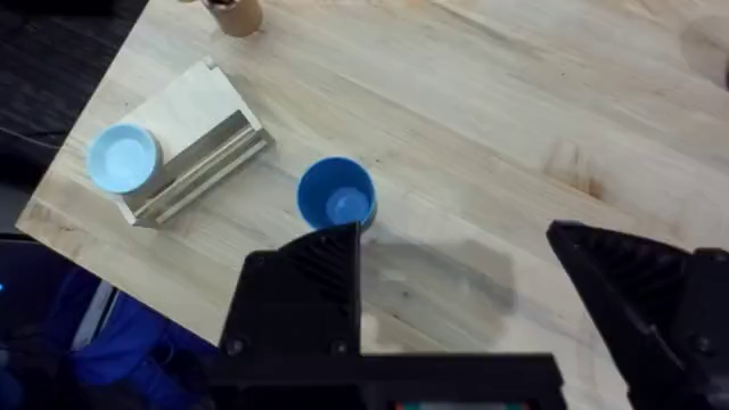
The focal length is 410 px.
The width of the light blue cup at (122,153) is 8.0cm.
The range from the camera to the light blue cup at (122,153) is 46.0cm.
